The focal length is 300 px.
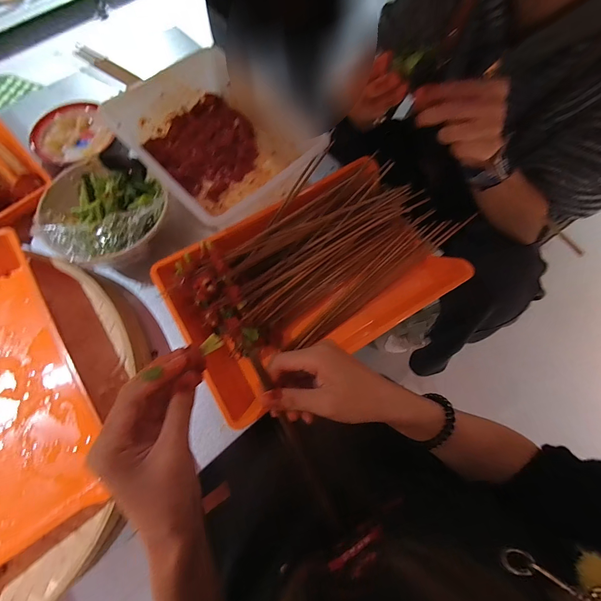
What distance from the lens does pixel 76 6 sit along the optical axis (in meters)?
1.489

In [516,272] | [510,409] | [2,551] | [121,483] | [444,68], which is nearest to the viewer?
[121,483]

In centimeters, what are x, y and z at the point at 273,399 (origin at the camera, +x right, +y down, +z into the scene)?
(-2.5, 9.1, 28.2)

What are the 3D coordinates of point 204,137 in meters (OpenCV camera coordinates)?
(-0.171, -0.290, 0.543)

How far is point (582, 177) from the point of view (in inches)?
16.25

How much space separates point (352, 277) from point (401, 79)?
0.247m

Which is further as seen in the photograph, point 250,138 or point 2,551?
point 250,138

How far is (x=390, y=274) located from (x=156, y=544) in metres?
0.415

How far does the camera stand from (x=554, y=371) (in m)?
1.240

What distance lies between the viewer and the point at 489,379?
136.6 cm

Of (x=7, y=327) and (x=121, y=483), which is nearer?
(x=121, y=483)

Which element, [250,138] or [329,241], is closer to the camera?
[329,241]

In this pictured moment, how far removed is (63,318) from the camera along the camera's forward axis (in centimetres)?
44.5

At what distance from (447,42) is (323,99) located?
0.448 m

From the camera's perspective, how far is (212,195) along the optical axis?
1.751 feet

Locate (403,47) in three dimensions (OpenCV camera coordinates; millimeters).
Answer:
(158, -388, 467)

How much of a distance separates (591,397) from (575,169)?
121.3 cm

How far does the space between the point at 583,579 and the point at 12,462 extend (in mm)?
563

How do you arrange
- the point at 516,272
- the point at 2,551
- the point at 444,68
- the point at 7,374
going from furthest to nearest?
the point at 516,272 > the point at 444,68 > the point at 7,374 > the point at 2,551

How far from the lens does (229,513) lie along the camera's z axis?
0.448 m

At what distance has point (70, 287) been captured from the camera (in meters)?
0.462

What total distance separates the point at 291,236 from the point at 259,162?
0.216 meters

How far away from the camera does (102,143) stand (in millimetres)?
581
